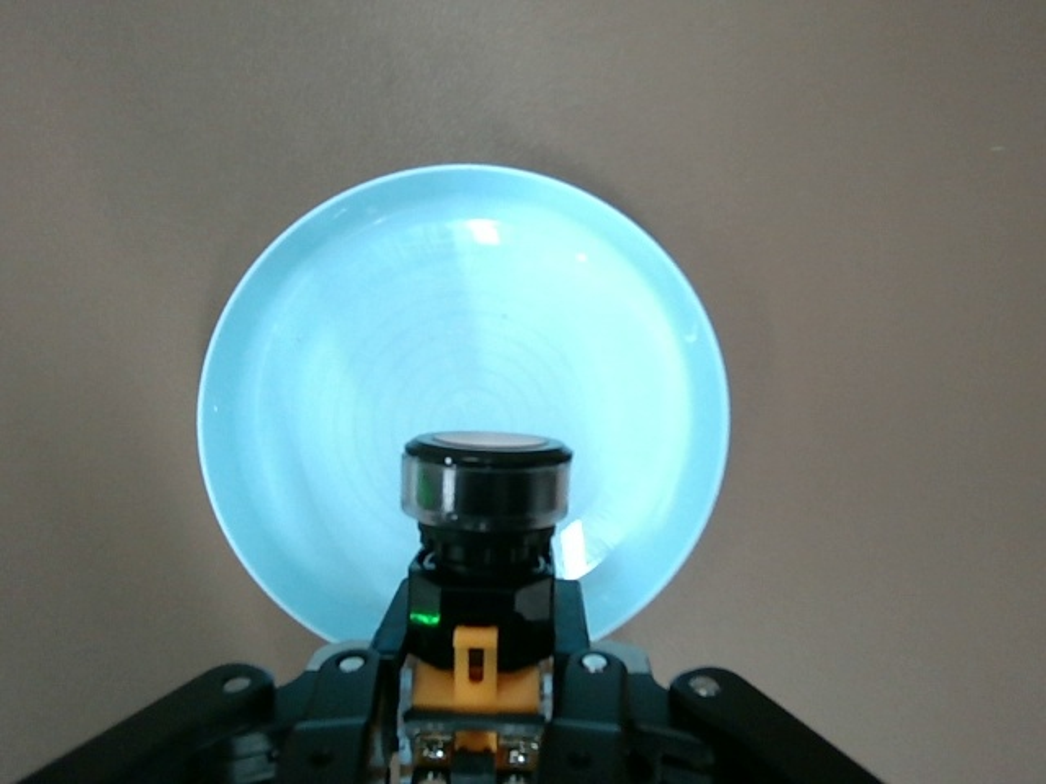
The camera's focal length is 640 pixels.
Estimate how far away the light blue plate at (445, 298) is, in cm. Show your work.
Physical size ~ 18.4 cm
Edges: (199, 405), (726, 398)
Size in the image = sqrt((726 - 199)**2 + (405 - 398)**2) = 527 px
Depth = focal length * physical size / size in the image = 640 * 18.4 / 527 = 22.3 cm
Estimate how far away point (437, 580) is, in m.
0.124
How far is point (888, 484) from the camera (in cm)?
26.8
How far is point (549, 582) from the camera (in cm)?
12.9
